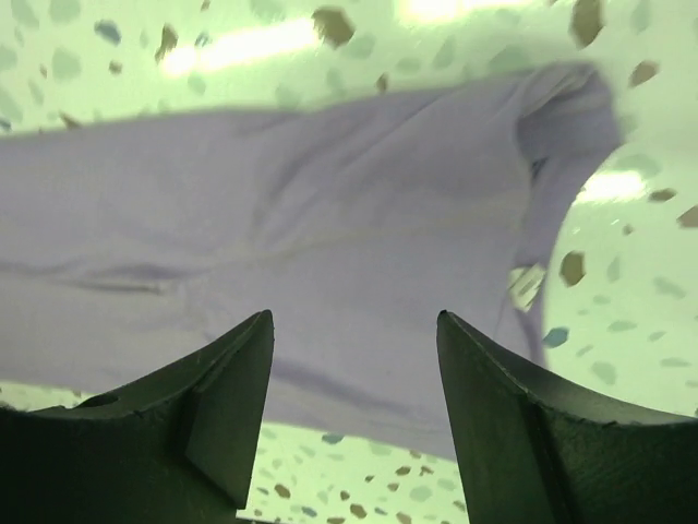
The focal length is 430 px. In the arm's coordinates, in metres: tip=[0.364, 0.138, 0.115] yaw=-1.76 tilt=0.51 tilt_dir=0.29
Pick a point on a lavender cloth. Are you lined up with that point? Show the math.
Lavender cloth: at (357, 218)
Spot straight below the gripper: (401, 225)
Error right in the picture ≈ -0.025 m
Error up in the picture ≈ 0.001 m
Picture right, in the arm's axes = (cos(yaw), sin(yaw)) = (cos(-1.76), sin(-1.76)) = (-0.188, -0.982)
Picture up, in the arm's axes = (-sin(yaw), cos(yaw)) = (0.982, -0.188)
Move = error right × picture right + error up × picture up = -0.025 × (-0.188, -0.982) + 0.001 × (0.982, -0.188) = (0.006, 0.024) m
Goal = tip + move = (0.364, 0.138) + (0.006, 0.024) = (0.370, 0.162) m
Distance to move = √(0.006² + 0.024²) = 0.025 m
Lined up (within 0.02 m)? 0.025 ≥ 0.02, so no
